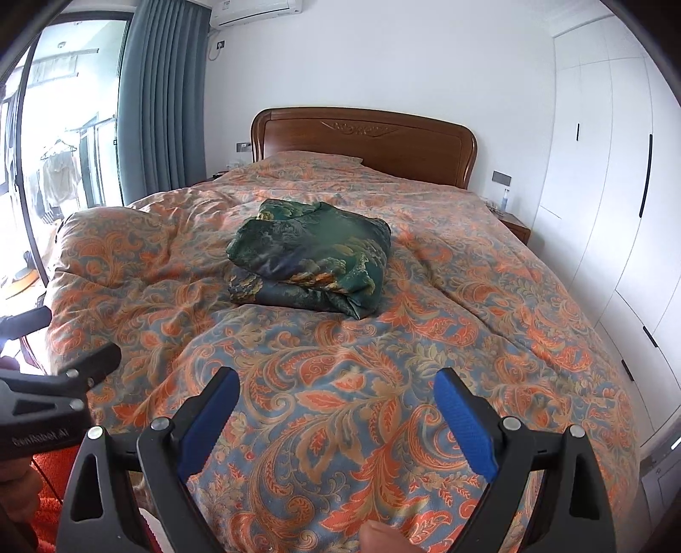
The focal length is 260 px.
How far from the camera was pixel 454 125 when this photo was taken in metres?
1.533

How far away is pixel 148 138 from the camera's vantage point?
135.0cm

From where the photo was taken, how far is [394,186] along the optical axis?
4.555 feet

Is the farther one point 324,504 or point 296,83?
point 296,83

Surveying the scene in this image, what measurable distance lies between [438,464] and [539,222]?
2.475 meters

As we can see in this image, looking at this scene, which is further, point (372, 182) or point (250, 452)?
point (372, 182)

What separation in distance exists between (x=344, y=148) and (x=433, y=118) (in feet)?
2.468

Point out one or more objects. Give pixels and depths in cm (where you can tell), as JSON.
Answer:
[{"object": "wooden headboard", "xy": [365, 141], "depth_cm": 166.8}, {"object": "dark green patterned garment", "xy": [310, 257]}, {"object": "nightstand", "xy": [515, 225], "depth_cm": 159.5}]

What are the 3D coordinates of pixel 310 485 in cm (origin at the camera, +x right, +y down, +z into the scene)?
(-2.2, 17.4, 19.5)

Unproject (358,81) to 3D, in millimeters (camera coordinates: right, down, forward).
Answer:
(174, -1627, 1514)

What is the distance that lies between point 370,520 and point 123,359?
0.365m

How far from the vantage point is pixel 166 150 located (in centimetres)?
156.7

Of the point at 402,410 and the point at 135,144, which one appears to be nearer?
the point at 402,410

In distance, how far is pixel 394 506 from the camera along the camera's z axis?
181 mm

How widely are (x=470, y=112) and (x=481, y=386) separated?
2142 mm

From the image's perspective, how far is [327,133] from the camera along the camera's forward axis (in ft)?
5.492

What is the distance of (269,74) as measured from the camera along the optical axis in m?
1.537

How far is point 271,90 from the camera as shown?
5.307 feet
